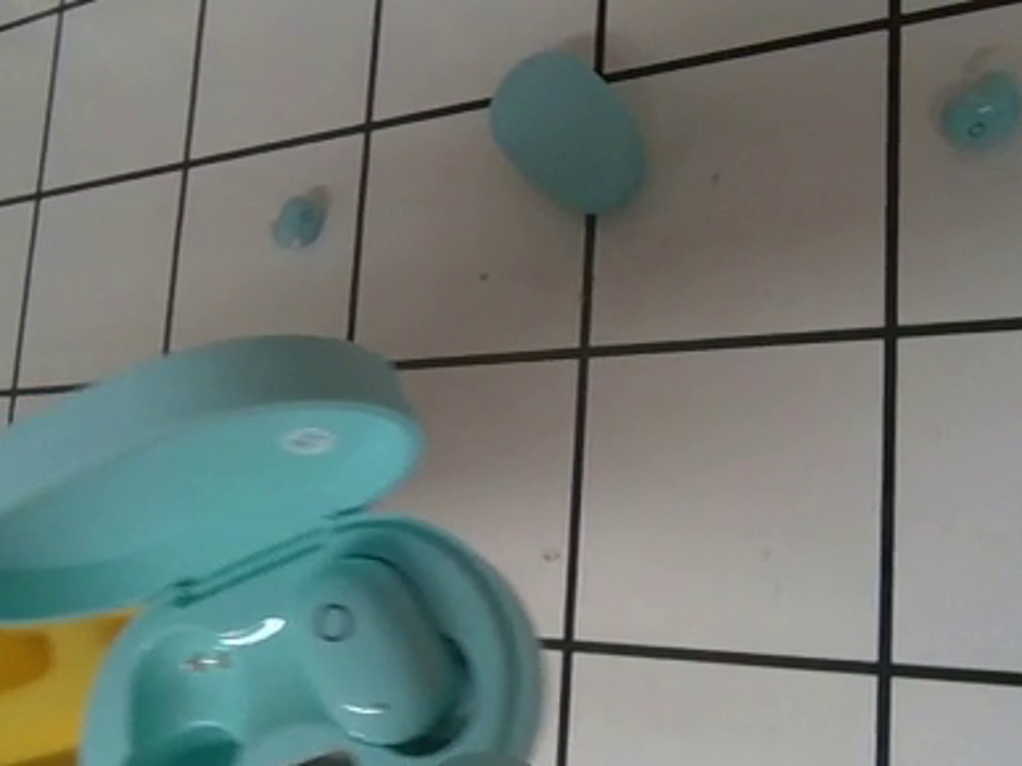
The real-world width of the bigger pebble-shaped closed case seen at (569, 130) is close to 4.2 centimeters.
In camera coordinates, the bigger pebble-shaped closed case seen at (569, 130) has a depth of 34.8 centimeters.
